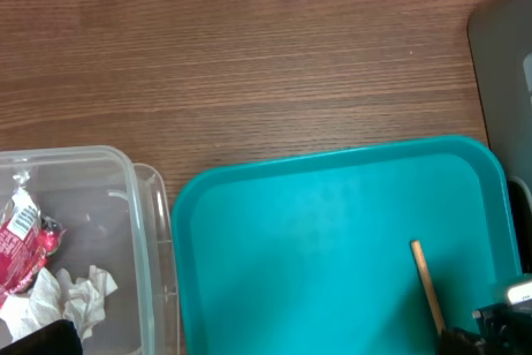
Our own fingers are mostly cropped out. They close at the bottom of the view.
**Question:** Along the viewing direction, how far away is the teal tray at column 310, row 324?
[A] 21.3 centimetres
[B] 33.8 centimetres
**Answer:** B

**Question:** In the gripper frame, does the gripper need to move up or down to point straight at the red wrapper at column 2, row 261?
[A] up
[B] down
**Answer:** B

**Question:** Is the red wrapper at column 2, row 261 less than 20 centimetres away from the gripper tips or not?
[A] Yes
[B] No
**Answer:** B

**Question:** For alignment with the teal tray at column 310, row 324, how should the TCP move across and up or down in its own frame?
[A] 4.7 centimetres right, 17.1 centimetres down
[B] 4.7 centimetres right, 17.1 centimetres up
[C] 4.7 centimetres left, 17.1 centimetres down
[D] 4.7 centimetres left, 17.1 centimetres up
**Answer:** A

